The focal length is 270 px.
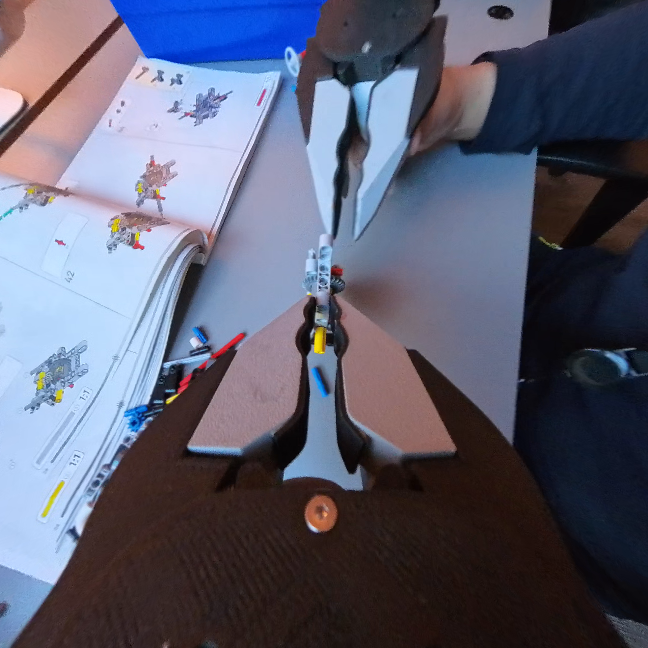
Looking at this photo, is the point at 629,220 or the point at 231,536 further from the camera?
the point at 629,220

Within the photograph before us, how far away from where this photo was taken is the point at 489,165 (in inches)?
11.22

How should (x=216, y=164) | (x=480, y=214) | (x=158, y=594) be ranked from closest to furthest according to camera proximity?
(x=158, y=594) → (x=480, y=214) → (x=216, y=164)

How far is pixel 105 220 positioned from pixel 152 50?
290 millimetres

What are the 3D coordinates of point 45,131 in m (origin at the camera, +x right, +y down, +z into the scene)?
(-0.336, -0.233, 0.328)

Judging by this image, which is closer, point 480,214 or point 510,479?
point 510,479

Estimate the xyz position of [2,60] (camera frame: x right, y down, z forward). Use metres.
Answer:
(-0.448, -0.367, 0.379)

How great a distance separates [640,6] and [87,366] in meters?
0.545

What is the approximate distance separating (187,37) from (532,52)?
380mm

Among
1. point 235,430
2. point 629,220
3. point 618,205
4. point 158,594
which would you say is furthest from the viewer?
point 629,220

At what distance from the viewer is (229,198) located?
0.909 feet

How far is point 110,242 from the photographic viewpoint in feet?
0.724

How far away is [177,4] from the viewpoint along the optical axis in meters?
0.303

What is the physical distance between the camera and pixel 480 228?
260 mm

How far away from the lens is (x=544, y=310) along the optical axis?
259 mm

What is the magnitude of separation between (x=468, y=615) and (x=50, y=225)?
0.330m

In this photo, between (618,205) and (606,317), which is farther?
(618,205)

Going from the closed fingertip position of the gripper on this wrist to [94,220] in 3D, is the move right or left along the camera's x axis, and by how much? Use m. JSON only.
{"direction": "left", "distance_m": 0.190}

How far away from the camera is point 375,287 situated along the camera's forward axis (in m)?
0.244

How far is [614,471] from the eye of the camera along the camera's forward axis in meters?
0.195

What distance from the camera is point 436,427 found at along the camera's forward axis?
0.069 m

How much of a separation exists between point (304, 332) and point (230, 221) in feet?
0.717

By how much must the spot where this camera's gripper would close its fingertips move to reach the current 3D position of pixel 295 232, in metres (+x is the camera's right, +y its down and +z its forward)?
(-0.028, -0.075, 0.115)

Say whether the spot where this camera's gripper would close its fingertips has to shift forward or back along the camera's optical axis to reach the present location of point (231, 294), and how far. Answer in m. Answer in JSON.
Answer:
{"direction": "forward", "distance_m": 0.095}

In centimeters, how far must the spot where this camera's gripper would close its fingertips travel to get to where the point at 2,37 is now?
45.8

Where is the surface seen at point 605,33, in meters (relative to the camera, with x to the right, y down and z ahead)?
(0.237, -0.244, 0.229)

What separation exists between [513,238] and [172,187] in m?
0.343
